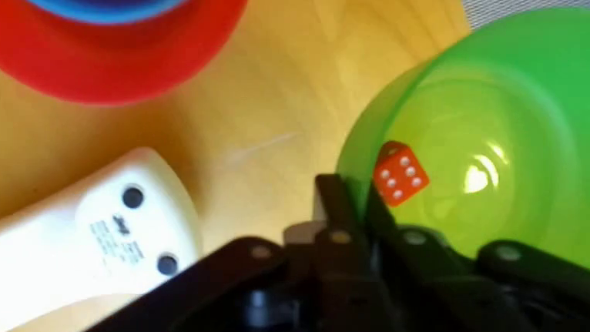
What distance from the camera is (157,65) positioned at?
0.764ft

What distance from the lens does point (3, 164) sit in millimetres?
254

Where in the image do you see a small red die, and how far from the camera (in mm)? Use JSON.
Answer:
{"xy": [400, 173], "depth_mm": 200}

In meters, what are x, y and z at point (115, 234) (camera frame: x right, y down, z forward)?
(-0.076, 0.029, 0.233)

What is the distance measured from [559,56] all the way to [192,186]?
16.4 centimetres

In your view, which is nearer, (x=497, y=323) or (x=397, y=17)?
(x=497, y=323)

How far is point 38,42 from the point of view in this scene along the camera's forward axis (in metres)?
0.227

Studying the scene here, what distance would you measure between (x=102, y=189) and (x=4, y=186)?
0.066 metres

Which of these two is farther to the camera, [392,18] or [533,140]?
[392,18]

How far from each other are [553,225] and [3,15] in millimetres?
230

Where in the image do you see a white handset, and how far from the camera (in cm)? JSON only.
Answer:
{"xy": [73, 252], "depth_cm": 24.0}

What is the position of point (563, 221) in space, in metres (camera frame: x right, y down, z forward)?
(0.099, 0.020, 0.222)

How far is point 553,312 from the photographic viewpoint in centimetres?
11.6

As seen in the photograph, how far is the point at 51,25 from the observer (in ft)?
0.784

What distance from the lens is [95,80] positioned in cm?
22.5

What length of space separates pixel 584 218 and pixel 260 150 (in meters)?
0.136

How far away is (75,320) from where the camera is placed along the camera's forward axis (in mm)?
283

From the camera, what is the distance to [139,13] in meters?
0.151

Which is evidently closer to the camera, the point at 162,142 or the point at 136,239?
the point at 136,239
